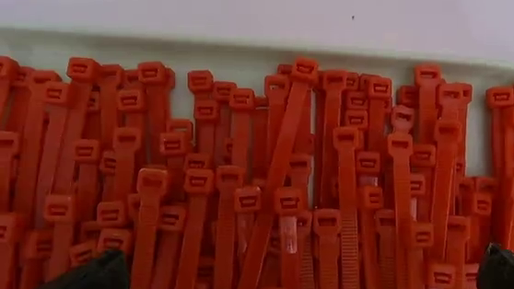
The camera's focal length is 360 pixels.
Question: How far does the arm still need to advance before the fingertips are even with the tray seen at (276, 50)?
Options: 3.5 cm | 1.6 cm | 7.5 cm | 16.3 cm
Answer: 7.5 cm

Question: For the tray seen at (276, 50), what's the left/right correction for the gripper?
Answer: left 1.1 cm

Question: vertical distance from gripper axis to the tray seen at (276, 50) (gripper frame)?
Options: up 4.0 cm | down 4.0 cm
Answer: up 4.0 cm

